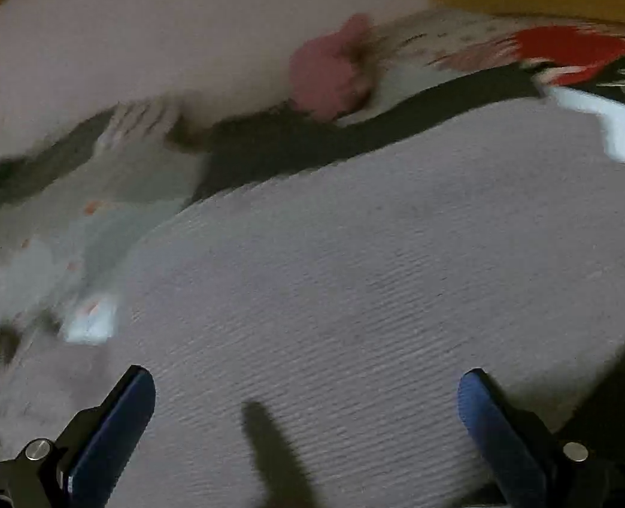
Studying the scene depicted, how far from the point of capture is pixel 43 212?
0.484 meters

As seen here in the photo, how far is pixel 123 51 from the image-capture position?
0.899 m

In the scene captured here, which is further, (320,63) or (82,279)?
(320,63)

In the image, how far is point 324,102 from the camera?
2.476 ft

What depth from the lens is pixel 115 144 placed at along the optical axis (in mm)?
636

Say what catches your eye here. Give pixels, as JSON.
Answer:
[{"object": "dark garment", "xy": [369, 130]}, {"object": "sweater", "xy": [399, 292]}]

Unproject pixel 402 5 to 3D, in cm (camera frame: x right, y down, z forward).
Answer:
(28.1, -77.5, 92.7)

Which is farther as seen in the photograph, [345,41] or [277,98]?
[277,98]

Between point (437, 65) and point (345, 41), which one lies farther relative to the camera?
point (345, 41)

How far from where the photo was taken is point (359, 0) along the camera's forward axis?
914mm

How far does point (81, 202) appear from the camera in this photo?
0.464m

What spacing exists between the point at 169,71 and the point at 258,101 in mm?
296

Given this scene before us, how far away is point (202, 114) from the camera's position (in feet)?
3.417

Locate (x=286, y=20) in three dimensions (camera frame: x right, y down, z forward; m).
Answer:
(-0.073, -0.691, 0.929)

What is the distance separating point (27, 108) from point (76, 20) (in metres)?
0.351

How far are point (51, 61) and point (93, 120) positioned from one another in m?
0.378

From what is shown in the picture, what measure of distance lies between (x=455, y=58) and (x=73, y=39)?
1.100 metres

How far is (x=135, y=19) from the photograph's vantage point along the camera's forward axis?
0.852 m
